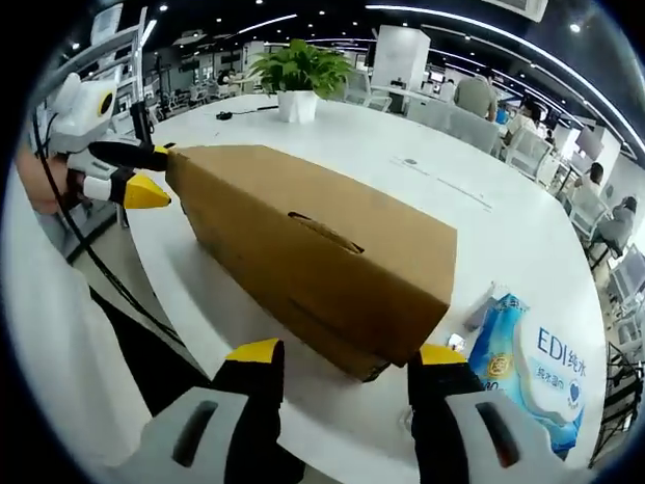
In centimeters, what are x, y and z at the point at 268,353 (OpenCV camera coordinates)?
(-2.7, 5.3, 9.3)

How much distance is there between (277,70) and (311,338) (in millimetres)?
770

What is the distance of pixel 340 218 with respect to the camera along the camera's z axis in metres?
0.098

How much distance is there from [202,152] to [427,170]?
50.6 centimetres

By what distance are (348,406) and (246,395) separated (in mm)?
139

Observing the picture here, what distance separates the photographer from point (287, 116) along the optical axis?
2.312ft

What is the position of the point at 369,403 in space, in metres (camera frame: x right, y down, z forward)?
(0.040, 0.147, 0.157)

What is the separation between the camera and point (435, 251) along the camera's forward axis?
0.293 ft

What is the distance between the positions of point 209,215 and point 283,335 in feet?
0.439

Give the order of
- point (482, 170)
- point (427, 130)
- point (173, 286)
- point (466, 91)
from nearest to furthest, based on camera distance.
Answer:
point (173, 286), point (482, 170), point (427, 130), point (466, 91)

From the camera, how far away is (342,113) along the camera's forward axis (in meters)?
0.874

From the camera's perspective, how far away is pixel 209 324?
0.205 m

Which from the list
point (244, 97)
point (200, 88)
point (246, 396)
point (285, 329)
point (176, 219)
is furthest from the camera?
point (200, 88)

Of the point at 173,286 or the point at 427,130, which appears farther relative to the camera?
the point at 427,130

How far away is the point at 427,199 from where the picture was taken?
39.2 cm

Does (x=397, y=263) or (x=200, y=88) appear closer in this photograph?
(x=397, y=263)

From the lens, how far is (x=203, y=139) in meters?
0.622

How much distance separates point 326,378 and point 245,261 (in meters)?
0.130

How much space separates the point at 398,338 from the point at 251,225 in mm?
89

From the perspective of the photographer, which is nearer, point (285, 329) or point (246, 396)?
point (246, 396)

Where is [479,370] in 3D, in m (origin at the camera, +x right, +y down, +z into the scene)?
(0.095, 0.079, 0.091)

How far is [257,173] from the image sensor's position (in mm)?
133

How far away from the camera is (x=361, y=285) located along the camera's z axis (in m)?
0.078
